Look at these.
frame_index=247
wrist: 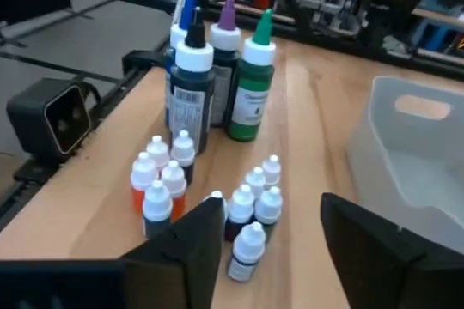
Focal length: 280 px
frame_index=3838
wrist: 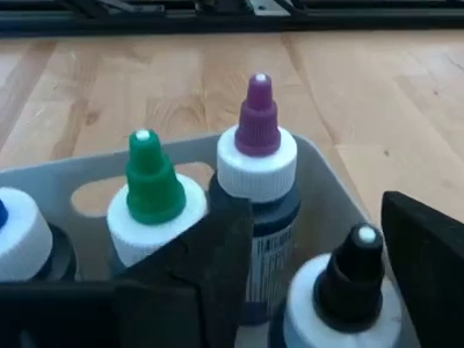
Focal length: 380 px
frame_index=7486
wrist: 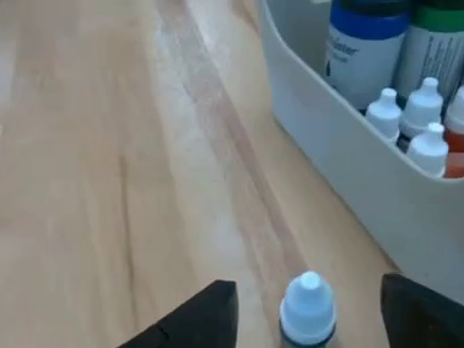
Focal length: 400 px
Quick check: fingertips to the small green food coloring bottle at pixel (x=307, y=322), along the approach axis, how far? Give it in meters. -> Still 0.007m.
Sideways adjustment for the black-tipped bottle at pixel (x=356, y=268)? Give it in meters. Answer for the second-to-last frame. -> My estimate is 0.006m to the right.
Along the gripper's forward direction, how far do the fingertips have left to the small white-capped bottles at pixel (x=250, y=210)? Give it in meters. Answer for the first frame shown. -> Looks like 0.058m.
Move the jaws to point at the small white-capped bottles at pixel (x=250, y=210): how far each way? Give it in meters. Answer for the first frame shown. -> You'd go 0.009m to the left and 0.039m down.
